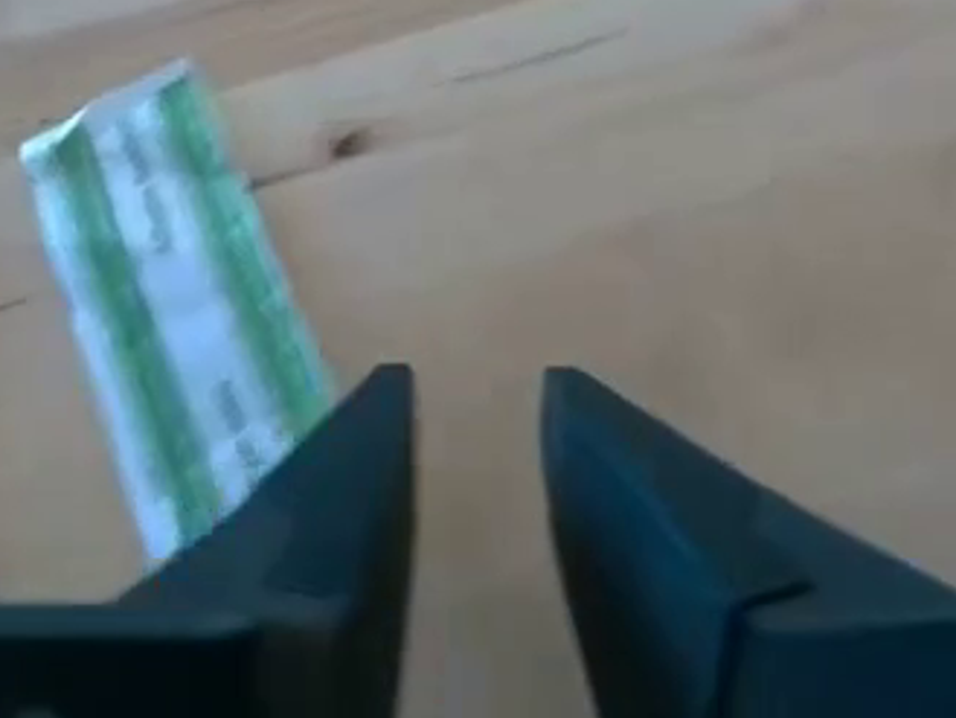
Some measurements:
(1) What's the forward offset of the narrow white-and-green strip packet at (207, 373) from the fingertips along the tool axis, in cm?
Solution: 3.1cm.
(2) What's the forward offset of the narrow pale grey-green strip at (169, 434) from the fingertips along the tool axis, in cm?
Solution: 2.5cm.
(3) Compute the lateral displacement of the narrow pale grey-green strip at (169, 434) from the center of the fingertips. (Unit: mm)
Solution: Left: 45mm.
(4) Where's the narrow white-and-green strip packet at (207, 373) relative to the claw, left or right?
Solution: Left.
